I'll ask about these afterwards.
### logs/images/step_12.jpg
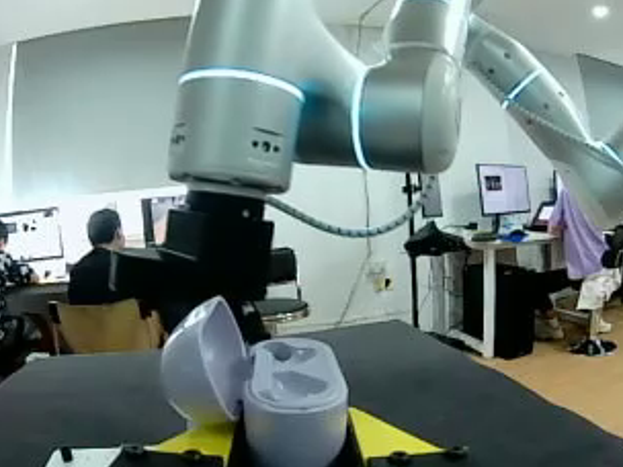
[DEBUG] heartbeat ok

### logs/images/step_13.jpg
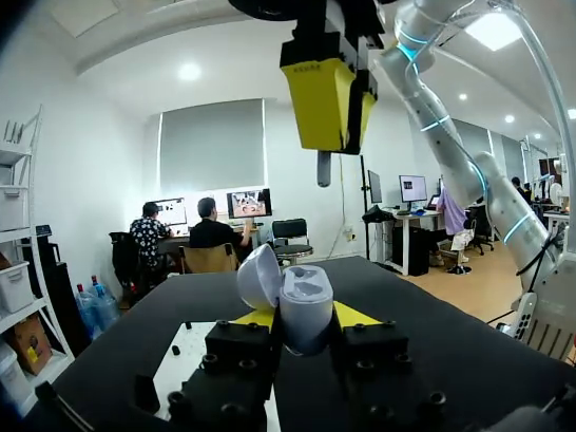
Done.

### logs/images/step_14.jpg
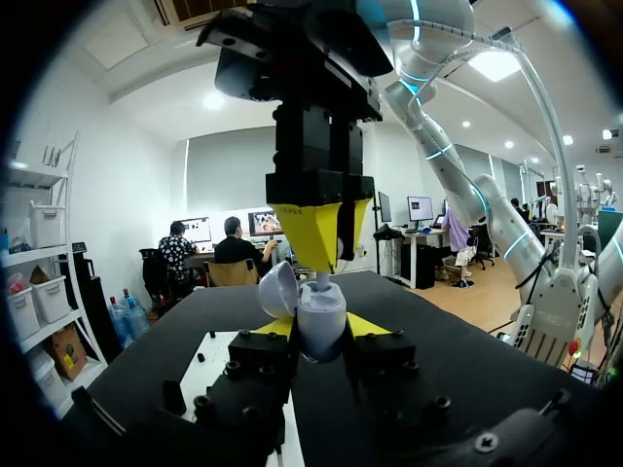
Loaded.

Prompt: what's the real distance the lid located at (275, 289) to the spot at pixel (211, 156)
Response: ~10.8 feet

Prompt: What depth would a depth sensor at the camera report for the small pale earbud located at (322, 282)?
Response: ~0.3 feet

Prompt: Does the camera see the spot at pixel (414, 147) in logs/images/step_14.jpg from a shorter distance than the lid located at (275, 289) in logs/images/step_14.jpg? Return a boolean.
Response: False

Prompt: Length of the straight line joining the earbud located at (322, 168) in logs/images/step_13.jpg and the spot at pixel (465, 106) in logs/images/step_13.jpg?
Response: ~14.1 feet

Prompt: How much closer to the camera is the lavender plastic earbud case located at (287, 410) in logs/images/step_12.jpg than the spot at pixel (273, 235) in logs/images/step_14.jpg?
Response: 8.4 feet

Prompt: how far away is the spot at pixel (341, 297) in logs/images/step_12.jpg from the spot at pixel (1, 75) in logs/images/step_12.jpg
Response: ~10.3 feet

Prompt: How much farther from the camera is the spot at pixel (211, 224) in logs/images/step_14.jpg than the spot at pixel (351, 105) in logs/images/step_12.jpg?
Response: 7.6 feet

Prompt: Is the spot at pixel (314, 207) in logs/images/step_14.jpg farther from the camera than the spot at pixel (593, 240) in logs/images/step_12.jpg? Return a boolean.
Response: False

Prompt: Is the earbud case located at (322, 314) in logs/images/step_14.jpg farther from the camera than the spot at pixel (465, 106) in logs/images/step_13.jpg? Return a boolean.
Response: False

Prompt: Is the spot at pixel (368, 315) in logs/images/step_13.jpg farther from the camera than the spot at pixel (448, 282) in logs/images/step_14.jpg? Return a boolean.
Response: False

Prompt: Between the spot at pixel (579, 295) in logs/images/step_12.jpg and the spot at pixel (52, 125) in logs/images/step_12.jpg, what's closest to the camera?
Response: The spot at pixel (579, 295) in logs/images/step_12.jpg

